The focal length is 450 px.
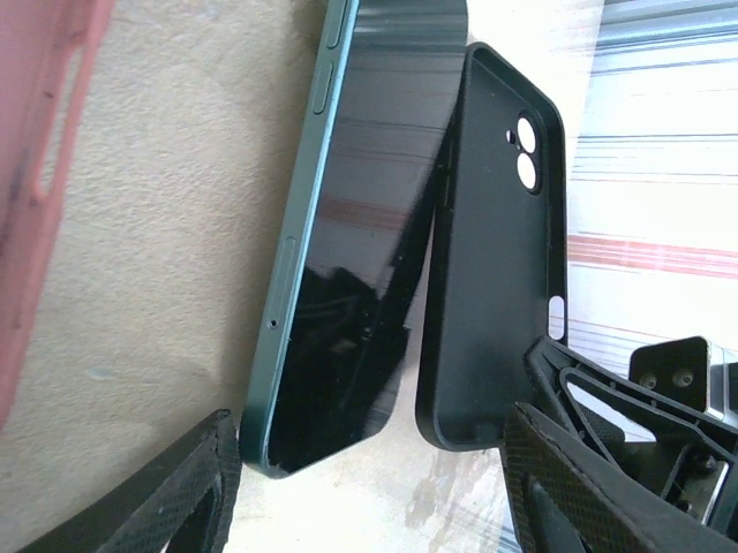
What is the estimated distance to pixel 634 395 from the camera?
175 mm

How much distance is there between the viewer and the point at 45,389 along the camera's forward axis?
7.0cm

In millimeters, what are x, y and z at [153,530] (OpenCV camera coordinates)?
(-31, 38, 65)

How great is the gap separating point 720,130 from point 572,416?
0.390m

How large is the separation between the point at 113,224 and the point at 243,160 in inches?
1.21

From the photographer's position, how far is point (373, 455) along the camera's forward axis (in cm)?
16.4

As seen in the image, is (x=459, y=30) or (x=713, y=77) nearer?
(x=459, y=30)

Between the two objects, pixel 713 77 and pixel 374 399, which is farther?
pixel 713 77

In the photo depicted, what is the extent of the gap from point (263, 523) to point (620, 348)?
0.400 m

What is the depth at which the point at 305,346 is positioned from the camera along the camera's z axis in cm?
10.2

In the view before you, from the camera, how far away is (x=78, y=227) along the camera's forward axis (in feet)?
0.231

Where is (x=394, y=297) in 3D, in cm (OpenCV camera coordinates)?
(0.9, 0.7, 13.7)

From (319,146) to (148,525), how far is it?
76 millimetres

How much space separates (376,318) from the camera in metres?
0.129

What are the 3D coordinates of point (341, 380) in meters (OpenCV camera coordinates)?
(-0.006, 0.028, 0.116)

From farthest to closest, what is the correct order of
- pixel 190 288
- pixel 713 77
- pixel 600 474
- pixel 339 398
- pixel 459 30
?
pixel 713 77, pixel 459 30, pixel 339 398, pixel 190 288, pixel 600 474

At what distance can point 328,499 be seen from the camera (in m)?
0.143

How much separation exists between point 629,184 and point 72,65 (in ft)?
1.580

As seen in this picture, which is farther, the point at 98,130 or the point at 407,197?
the point at 407,197

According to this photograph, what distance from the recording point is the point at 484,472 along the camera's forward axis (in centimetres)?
29.9

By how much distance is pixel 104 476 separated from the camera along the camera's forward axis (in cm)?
8.0

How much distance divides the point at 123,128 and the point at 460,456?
0.238 metres

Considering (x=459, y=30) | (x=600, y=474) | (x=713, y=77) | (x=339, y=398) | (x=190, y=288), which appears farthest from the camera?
(x=713, y=77)
